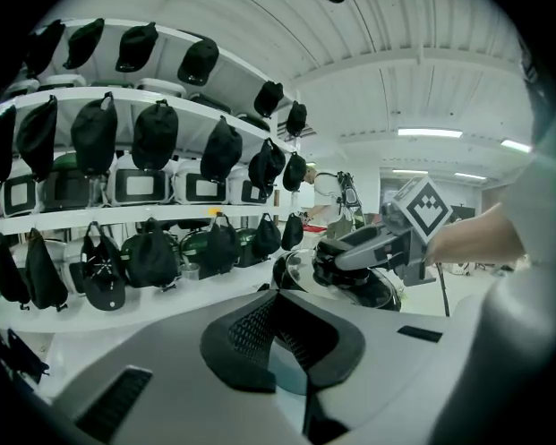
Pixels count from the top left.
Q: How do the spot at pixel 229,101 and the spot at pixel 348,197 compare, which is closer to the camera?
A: spot at pixel 229,101
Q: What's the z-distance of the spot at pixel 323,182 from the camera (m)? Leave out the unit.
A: 1.39
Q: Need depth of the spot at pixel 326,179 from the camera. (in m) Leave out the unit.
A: 1.38
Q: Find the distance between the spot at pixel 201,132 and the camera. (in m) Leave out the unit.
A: 0.57
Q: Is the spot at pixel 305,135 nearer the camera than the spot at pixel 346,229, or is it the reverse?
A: spot at pixel 346,229
